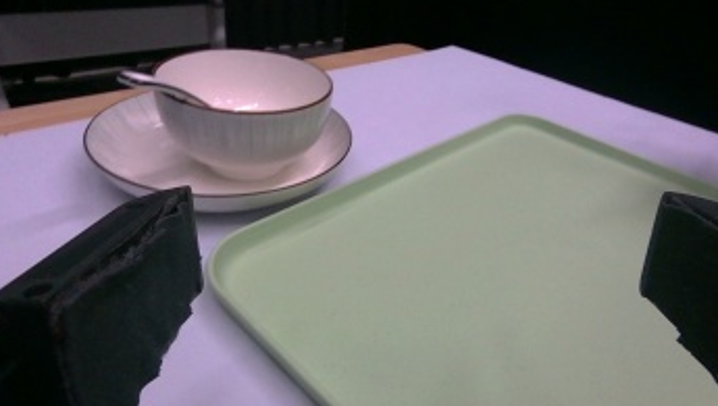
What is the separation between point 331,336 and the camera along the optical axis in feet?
0.720

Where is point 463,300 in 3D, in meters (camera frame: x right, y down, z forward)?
(0.057, 0.054, 0.247)

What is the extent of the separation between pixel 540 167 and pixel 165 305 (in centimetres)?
37.4

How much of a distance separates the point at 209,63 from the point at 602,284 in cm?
30.7

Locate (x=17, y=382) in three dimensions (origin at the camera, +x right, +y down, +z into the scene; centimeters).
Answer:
(-4.1, 2.2, 5.7)

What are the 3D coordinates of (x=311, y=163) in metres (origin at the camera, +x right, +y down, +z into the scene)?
(-0.035, -0.029, 0.332)

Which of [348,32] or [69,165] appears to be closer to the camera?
[69,165]

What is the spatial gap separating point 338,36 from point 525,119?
2.467m

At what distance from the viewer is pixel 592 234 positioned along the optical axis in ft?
1.030

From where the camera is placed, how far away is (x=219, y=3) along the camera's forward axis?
5.686 feet

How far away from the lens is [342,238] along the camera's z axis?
0.282 m

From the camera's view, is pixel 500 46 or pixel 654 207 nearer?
pixel 654 207

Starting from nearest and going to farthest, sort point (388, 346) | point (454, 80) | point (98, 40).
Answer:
point (388, 346) → point (454, 80) → point (98, 40)

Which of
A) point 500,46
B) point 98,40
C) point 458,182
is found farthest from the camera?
point 98,40

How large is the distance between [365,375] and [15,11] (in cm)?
187.0

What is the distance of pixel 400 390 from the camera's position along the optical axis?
0.199 m

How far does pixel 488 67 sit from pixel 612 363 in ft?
1.694

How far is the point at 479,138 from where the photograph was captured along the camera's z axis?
42.5 cm

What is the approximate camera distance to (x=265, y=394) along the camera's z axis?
0.631 feet

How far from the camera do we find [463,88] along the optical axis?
56.0cm

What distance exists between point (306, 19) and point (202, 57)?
2384 mm

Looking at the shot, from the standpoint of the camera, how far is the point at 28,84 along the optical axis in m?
1.841

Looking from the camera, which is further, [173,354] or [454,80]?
[454,80]
